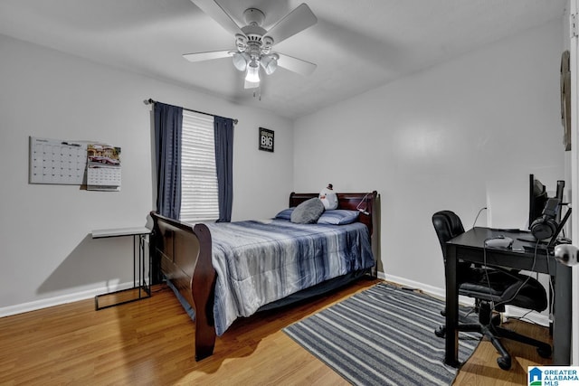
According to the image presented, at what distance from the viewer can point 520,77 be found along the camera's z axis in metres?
2.19

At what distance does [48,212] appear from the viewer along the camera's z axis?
243 centimetres

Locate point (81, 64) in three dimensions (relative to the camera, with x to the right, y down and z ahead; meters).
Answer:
(-2.19, -1.35, 2.60)

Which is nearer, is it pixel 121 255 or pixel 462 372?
pixel 462 372

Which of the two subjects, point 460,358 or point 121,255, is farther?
point 121,255

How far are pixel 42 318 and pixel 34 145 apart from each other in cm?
160

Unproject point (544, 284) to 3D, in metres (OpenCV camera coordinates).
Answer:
(2.12, 0.76, 2.06)

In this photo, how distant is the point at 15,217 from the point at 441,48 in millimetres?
4346

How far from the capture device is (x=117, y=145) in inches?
110

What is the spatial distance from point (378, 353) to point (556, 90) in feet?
8.30

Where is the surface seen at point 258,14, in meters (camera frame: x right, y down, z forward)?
(-0.24, -1.36, 1.88)

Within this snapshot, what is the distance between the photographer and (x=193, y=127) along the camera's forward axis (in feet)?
10.9

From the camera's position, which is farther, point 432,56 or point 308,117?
point 308,117

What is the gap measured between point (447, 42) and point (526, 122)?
1003 mm

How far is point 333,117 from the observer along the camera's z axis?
3.83 metres

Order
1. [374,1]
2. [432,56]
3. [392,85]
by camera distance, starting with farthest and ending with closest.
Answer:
1. [392,85]
2. [432,56]
3. [374,1]

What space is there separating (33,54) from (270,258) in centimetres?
297

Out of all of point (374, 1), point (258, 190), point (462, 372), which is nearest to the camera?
point (462, 372)

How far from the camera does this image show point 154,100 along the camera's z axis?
3.02m

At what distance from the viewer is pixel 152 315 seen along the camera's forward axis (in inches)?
87.4

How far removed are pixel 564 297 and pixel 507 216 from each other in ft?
4.31

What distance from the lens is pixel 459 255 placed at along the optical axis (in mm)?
1506

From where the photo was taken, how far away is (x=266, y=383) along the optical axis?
1.42m
